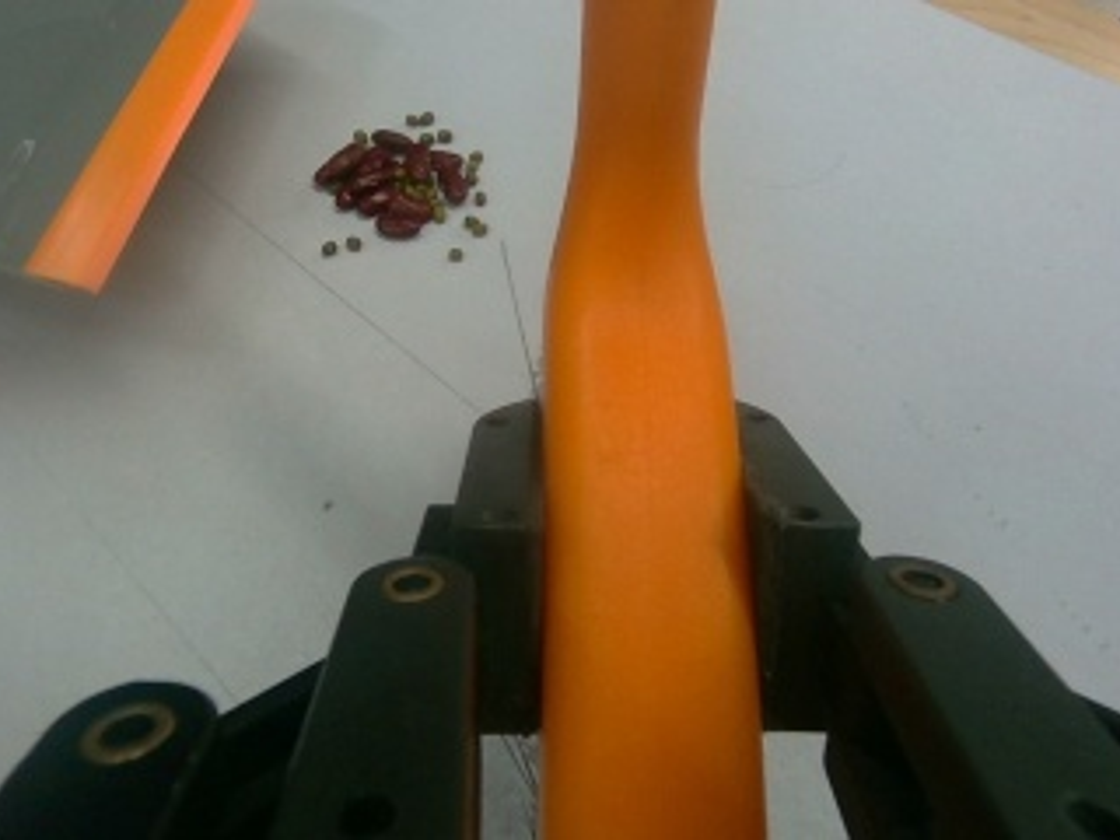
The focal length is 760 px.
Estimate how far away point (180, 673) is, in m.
0.172
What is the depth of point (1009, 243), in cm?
25.9
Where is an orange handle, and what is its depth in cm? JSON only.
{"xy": [652, 768], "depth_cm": 7.2}
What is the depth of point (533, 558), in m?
0.079
